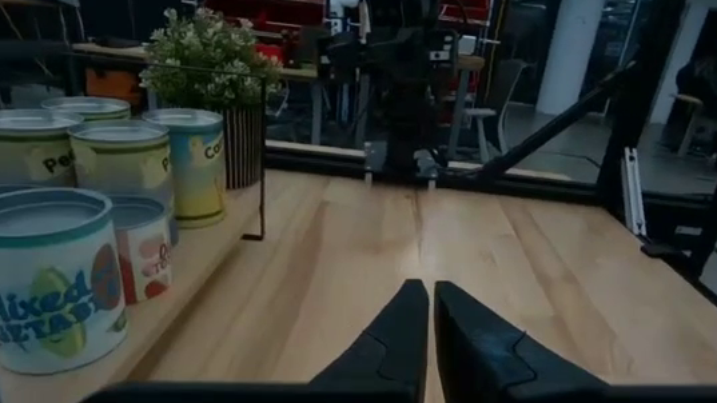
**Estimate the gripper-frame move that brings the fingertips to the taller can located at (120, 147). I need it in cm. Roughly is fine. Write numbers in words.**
left twenty-one centimetres / up one centimetre / forward twenty-two centimetres

